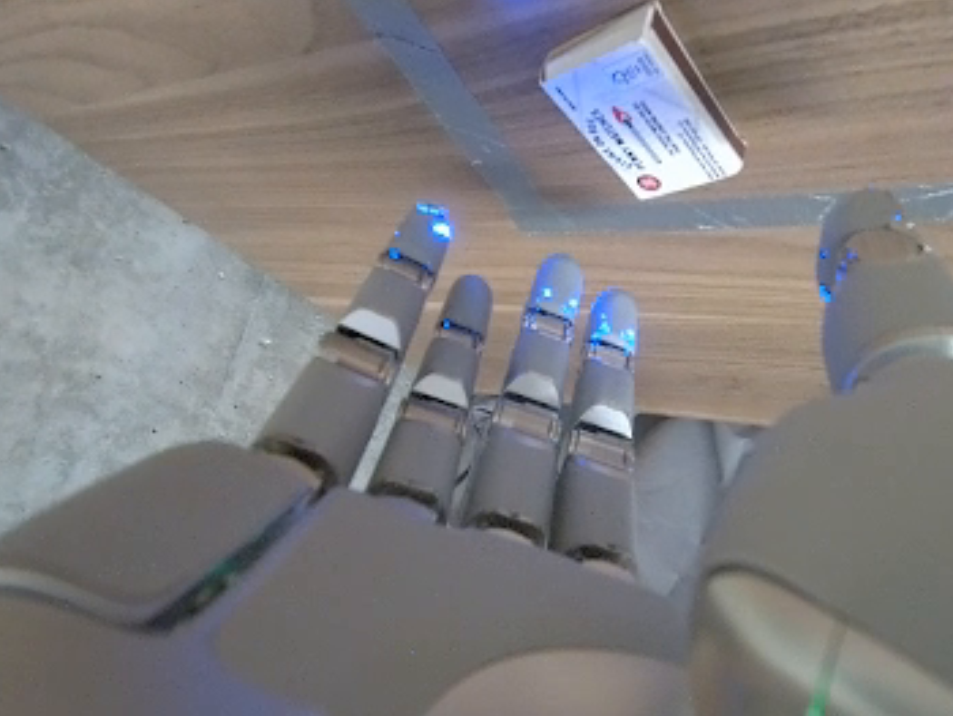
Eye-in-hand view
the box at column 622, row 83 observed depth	16.2 cm
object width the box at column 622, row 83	3.6 cm
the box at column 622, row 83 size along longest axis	5.3 cm
